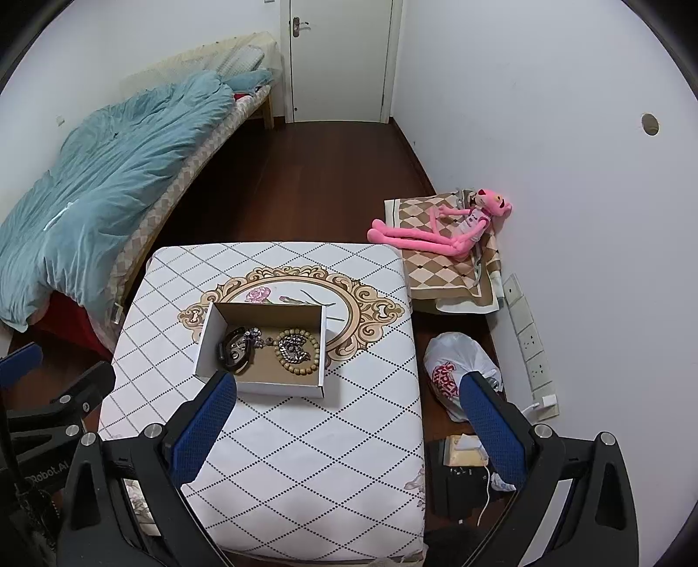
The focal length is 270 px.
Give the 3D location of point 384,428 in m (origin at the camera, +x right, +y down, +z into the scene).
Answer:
(0.053, 0.190, 0.353)

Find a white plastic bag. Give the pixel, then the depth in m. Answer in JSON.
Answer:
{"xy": [453, 371], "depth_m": 0.672}

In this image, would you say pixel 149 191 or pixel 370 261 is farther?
pixel 149 191

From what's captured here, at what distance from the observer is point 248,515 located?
0.27m

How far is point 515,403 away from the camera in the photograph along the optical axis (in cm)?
66.2

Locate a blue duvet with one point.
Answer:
(100, 174)

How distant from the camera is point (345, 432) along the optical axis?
0.35 m

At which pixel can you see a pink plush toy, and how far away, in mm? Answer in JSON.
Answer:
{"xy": [456, 248], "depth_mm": 722}

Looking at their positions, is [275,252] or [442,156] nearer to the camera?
[275,252]

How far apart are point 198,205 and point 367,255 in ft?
4.17

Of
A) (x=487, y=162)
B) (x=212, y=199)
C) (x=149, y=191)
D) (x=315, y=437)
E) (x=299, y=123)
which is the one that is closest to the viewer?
(x=315, y=437)

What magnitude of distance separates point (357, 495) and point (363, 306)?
30.8 cm

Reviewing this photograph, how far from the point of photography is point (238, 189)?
4.605 feet

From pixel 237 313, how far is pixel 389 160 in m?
1.65

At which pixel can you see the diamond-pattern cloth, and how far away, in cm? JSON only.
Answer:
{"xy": [305, 436], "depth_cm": 34.3}

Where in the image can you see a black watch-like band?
(233, 353)

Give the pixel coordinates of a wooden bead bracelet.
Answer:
[299, 351]

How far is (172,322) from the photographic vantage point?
1.409 feet

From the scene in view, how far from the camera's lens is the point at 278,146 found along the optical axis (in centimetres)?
174.1

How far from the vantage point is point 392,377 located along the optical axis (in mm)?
399

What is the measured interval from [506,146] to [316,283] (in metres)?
0.74

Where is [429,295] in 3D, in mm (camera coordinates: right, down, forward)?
(243, -5, 771)

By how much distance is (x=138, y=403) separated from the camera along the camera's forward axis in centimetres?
33.5
